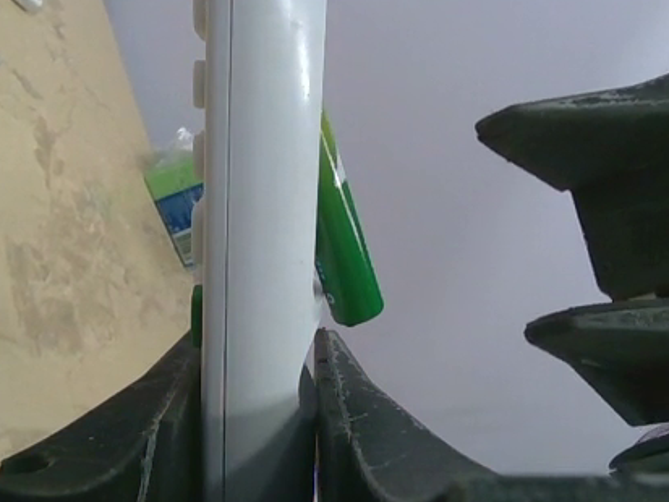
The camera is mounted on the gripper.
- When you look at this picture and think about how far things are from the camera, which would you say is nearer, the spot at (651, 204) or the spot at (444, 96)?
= spot at (651, 204)
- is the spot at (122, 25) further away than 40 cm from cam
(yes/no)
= Yes.
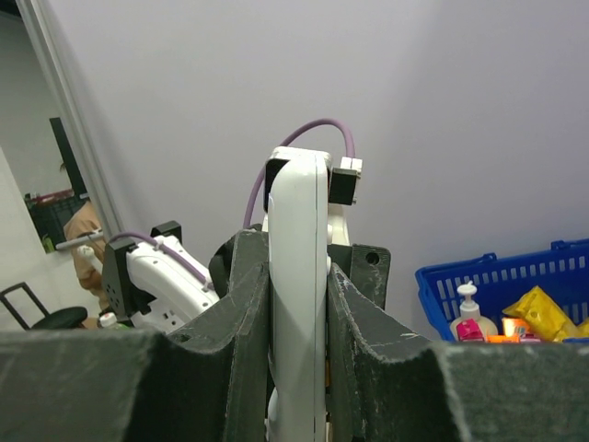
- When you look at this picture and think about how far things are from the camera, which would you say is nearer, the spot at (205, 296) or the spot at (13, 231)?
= spot at (205, 296)
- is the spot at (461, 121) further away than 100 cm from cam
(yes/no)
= No.
